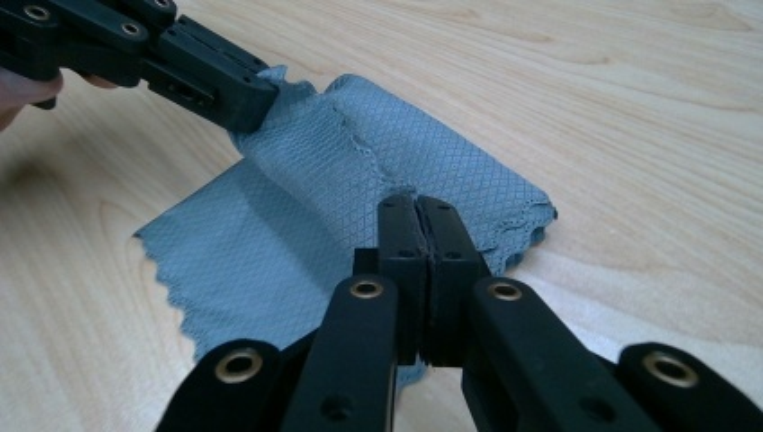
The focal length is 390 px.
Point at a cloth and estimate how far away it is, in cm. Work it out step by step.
Location: (251, 247)
Opposite edges: (147, 252), (469, 143)
Apparent size = sqrt((469 - 147)**2 + (252 - 143)**2) = 340 px
Physical size ~ 14.0 cm
Distance = focal length * physical size / apparent size = 390 * 14.0 / 340 = 16.1 cm
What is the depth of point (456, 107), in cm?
19.5
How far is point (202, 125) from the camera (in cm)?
20.9
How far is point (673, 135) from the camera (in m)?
0.170
